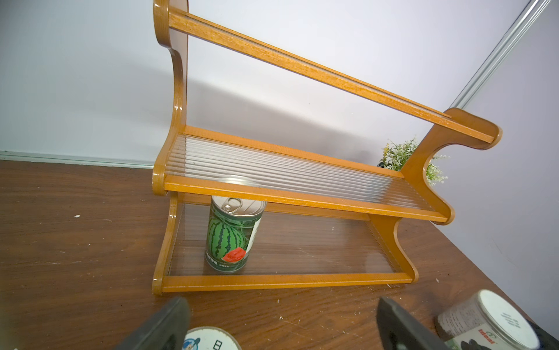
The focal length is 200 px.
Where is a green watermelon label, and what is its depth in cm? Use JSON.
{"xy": [231, 236], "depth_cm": 26.2}
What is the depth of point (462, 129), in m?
0.291
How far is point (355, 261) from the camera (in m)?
0.421
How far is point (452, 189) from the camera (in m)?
0.708
